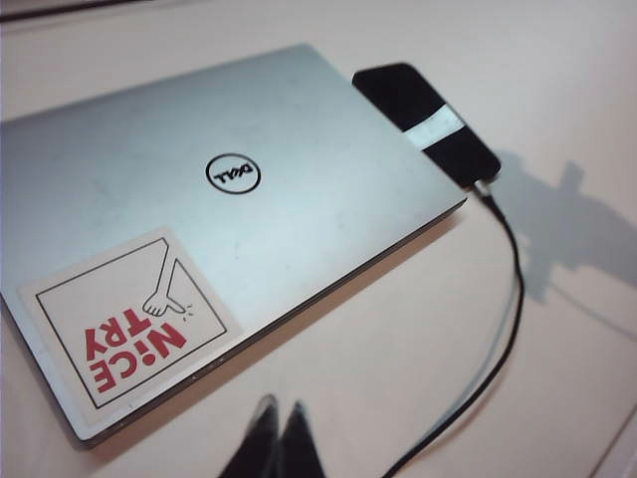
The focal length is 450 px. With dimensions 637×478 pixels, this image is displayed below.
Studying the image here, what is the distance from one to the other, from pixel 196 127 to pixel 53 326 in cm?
17.9

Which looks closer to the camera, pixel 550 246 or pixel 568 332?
pixel 568 332

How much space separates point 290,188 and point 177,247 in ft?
0.314

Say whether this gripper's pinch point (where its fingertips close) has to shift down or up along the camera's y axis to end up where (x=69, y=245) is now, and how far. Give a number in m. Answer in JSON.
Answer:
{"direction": "up", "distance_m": 0.035}

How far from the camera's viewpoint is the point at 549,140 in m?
0.490

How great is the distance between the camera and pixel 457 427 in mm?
286

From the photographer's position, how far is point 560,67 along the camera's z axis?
591 millimetres

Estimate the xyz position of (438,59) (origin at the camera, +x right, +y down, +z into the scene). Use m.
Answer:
(0.131, -0.212, 0.532)

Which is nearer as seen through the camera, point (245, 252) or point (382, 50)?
point (245, 252)

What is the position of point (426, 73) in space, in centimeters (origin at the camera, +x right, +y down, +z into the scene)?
(11.2, -18.8, 51.0)

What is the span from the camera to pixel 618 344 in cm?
35.5

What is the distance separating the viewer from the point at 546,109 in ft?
1.724

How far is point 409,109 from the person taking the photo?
0.446 metres

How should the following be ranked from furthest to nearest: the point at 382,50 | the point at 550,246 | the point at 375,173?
the point at 382,50
the point at 550,246
the point at 375,173

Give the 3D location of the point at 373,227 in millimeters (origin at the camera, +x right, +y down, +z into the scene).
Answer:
(35, -10, 340)

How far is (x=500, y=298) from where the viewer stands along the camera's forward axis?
1.158 feet

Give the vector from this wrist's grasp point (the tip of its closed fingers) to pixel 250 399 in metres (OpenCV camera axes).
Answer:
(-0.036, 0.056, 0.172)

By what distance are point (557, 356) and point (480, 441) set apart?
99 mm

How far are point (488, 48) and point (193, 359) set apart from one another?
0.525 m

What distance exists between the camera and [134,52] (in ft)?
1.366

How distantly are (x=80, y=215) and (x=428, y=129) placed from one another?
1.017ft

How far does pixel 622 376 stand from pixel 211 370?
0.977 ft

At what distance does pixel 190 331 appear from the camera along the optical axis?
0.859 feet

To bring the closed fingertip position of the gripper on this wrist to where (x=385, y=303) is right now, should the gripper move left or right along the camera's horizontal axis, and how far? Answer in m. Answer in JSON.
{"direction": "right", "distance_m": 0.052}

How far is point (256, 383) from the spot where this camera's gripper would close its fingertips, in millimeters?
187

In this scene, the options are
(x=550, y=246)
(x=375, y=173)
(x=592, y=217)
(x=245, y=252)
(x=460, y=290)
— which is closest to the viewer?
(x=245, y=252)
